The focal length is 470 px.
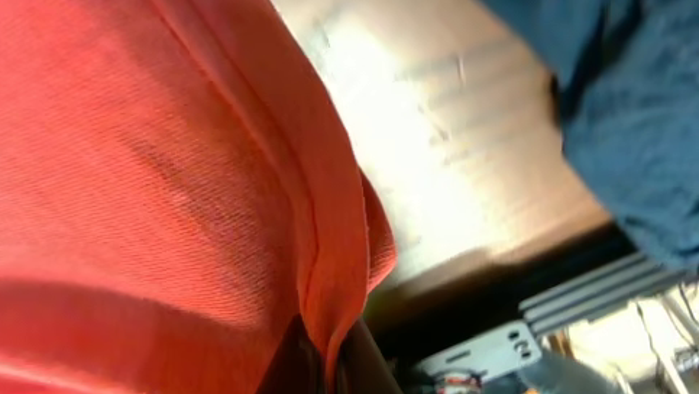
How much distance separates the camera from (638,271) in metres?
0.282

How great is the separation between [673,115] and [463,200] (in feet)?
0.309

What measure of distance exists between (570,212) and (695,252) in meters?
0.056

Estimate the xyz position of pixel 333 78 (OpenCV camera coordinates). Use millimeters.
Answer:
(-6, -42, 167)

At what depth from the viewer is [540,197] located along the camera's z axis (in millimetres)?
246

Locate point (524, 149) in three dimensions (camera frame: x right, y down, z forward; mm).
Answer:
(79, -22, 217)

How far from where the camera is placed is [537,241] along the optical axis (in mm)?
274

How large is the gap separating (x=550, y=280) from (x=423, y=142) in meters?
0.145

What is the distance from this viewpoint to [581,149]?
0.626 ft

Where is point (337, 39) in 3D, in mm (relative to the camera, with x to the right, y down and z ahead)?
(-4, -53, 157)

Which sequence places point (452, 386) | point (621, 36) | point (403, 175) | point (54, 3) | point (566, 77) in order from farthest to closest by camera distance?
point (452, 386) → point (403, 175) → point (566, 77) → point (621, 36) → point (54, 3)

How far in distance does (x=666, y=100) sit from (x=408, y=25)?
0.286 ft

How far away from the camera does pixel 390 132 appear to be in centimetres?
19.2

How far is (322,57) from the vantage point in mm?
160

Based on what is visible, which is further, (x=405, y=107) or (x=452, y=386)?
(x=452, y=386)

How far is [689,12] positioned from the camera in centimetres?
13.1

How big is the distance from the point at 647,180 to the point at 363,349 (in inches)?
6.69

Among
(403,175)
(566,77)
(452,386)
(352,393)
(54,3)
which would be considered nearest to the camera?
(352,393)

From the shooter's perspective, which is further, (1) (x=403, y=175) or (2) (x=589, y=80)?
(1) (x=403, y=175)

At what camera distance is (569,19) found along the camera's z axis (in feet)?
0.500

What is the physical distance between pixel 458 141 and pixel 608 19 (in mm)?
72

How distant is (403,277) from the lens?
0.889ft

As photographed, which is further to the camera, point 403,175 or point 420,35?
point 403,175
